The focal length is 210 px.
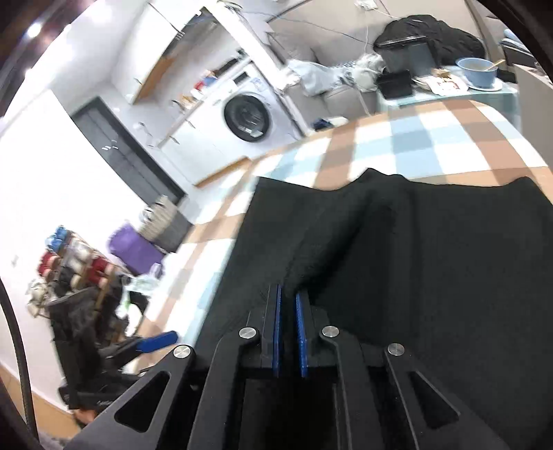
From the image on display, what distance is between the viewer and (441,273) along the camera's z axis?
0.135 meters

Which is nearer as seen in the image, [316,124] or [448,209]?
[448,209]

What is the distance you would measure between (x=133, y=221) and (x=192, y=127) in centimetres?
154.4

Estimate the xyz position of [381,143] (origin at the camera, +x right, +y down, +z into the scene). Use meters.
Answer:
(0.167, -0.165, 0.320)

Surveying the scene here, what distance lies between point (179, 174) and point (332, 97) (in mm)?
3124

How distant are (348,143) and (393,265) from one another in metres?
0.313

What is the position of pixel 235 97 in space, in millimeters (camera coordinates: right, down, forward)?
(-522, -1469, 1840)

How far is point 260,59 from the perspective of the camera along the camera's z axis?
1530mm

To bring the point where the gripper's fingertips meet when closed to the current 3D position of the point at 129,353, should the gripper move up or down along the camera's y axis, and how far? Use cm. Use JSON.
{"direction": "down", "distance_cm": 8.0}

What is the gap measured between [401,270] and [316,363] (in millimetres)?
114

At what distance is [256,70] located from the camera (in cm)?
162.7

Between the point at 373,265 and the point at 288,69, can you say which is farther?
the point at 288,69

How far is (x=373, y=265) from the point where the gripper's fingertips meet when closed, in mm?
75

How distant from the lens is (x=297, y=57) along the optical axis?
1.555m

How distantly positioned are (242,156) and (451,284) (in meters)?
2.856

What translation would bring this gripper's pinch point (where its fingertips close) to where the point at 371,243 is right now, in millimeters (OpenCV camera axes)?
(70, -32, 39)

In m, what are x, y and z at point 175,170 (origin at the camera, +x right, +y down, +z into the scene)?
(-2.040, -1.242, 3.418)

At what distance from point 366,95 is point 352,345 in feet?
5.736

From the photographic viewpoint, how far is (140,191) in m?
3.010

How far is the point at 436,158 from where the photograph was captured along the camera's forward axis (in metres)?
0.222

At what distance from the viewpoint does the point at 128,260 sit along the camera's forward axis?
4.614 feet

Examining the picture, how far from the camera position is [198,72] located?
231.5 centimetres

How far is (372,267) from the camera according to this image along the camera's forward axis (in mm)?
157

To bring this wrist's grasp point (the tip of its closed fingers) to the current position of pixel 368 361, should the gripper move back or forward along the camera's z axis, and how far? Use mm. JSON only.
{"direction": "back", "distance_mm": 64}

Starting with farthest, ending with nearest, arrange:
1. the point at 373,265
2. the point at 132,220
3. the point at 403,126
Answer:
1. the point at 132,220
2. the point at 403,126
3. the point at 373,265

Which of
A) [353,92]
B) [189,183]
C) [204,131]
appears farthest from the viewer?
[189,183]

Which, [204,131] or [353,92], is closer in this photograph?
[353,92]
